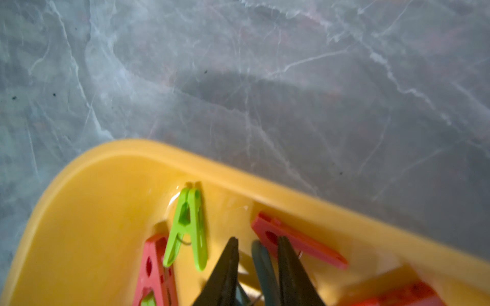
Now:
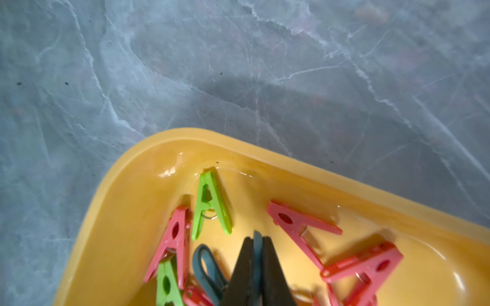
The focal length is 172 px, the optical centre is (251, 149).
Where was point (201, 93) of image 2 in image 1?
[184, 96]
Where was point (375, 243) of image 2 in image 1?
[404, 283]
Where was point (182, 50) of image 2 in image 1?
[164, 50]
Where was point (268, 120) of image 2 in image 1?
[260, 124]
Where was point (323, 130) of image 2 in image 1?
[329, 133]
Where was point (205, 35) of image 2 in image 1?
[188, 30]
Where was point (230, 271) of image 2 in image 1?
on the gripper
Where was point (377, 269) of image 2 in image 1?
out of view
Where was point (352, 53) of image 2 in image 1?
[364, 33]
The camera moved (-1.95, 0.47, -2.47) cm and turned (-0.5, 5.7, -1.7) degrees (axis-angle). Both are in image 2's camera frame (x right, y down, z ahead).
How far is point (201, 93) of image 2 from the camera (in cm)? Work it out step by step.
In image 1: (184, 96)
Lens distortion: small
Without the rotation = (184, 96) rotated by (0.5, -5.7, 1.7) degrees = (165, 90)
Disparity in x = 165 - 201 = -36 px
Pixels from centre = 165 - 251 = -86 px
Depth = (focal length * move right - pixels from centre * move ahead) / disparity = (172 * (-1.95) - (-86) * (-2.47)) / (-36) = (-335.4 - 212.42) / (-36) = -547.82 / (-36) = 15.2 cm
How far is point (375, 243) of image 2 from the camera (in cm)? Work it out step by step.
In image 1: (404, 283)
Lens distortion: small, but non-square pixels can throw off triangulation
Depth: about 12.7 cm
